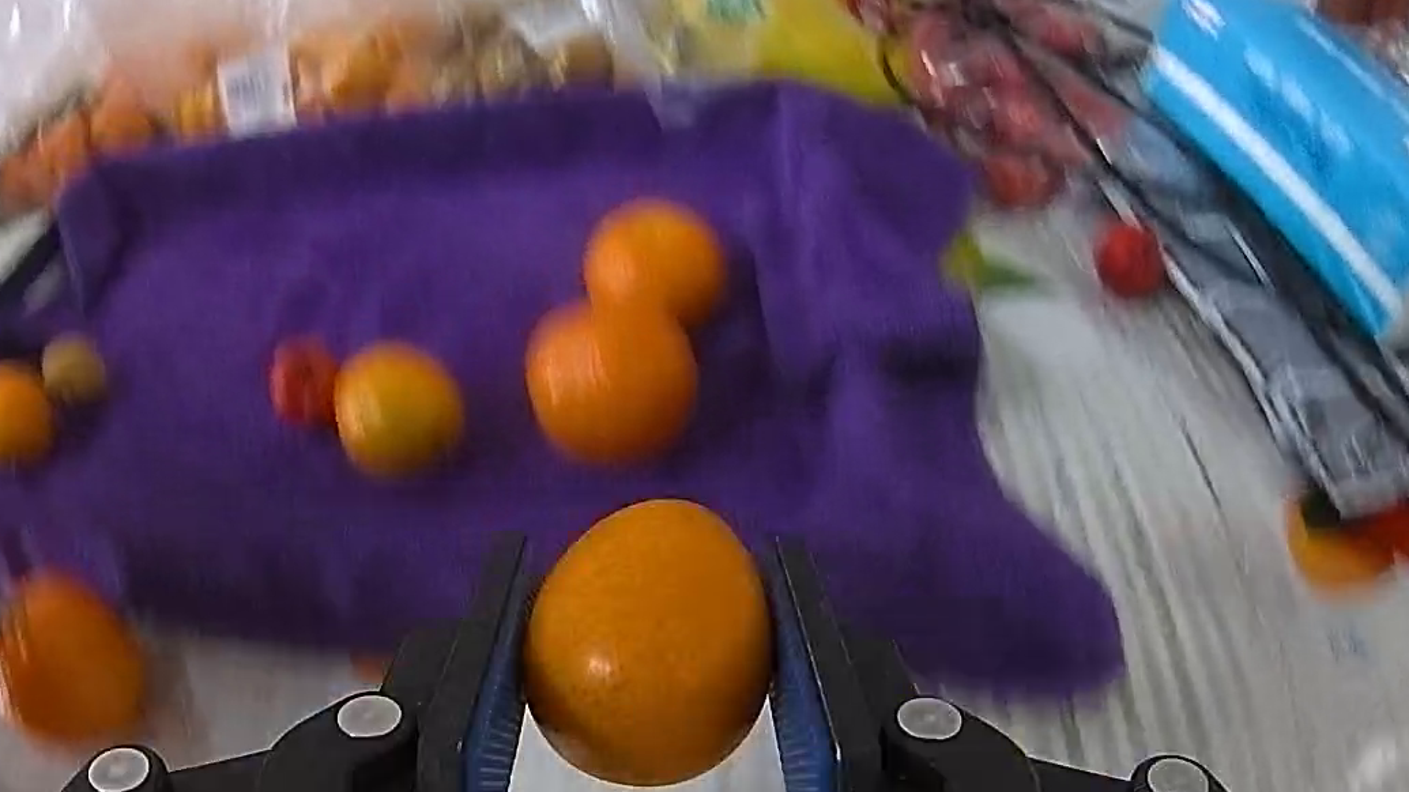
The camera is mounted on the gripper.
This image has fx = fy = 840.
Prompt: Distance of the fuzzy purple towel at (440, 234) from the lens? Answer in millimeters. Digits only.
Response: 309

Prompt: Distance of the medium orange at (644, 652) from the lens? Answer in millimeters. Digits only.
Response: 90

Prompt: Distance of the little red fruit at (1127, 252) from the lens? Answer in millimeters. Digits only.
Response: 247

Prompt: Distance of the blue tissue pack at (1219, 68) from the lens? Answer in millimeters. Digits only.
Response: 253

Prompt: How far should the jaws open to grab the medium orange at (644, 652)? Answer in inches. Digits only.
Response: 1.2

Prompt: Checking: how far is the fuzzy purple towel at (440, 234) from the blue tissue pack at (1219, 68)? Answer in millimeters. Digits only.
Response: 308

